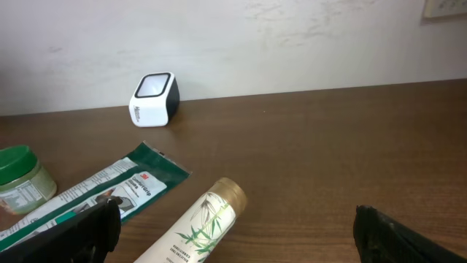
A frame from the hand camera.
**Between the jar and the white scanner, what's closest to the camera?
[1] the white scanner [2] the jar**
[2]

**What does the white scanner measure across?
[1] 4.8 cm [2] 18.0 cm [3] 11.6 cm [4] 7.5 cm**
[3]

